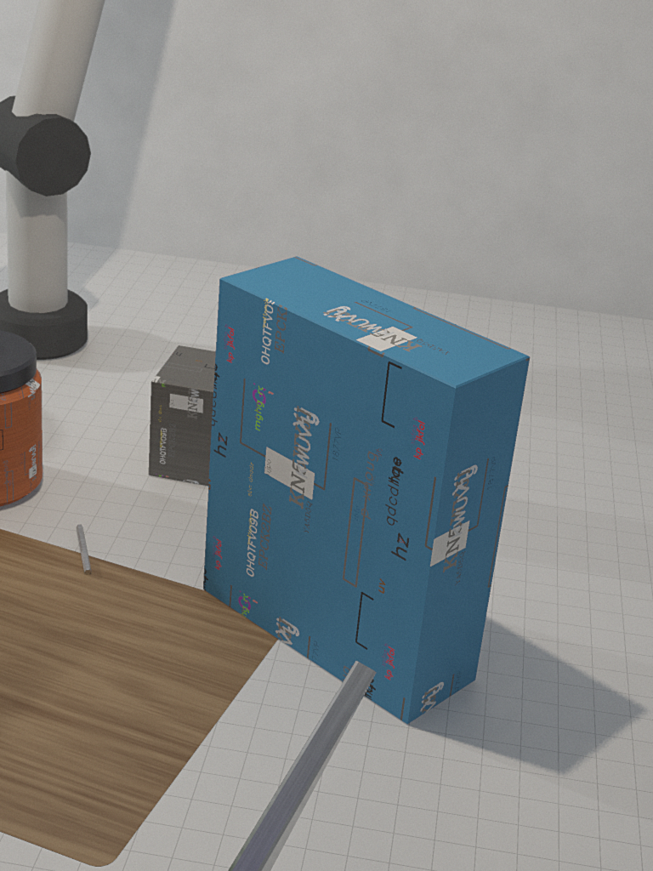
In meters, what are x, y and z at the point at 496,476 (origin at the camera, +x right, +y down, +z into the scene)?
(0.087, 0.021, 0.717)

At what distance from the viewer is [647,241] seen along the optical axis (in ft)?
4.132

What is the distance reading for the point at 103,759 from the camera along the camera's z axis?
0.706m

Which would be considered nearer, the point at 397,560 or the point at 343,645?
the point at 397,560

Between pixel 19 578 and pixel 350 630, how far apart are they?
0.214 metres

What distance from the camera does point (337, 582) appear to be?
756mm

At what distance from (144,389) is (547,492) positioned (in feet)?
1.048

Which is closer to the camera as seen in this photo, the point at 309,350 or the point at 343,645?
the point at 309,350

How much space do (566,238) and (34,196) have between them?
1.600 feet

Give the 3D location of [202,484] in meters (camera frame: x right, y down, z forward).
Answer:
(-0.085, 0.033, 0.955)

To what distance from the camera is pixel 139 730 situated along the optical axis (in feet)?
2.389

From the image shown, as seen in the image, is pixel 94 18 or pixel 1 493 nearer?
pixel 1 493

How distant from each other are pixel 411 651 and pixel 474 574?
5.3 cm

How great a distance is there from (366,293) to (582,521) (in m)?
0.292

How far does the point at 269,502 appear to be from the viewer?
777 mm

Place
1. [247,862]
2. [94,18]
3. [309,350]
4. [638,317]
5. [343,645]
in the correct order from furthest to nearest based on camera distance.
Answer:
1. [638,317]
2. [94,18]
3. [343,645]
4. [309,350]
5. [247,862]

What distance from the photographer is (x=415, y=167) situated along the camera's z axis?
1259mm

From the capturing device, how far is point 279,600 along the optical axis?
79.7cm

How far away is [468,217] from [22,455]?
539 mm

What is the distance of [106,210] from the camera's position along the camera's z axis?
1.320m

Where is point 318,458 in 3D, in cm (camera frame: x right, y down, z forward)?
(-0.4, 1.2, 73.8)

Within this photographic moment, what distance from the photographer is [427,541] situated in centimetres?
69.9

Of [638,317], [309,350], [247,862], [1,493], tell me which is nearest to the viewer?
[247,862]
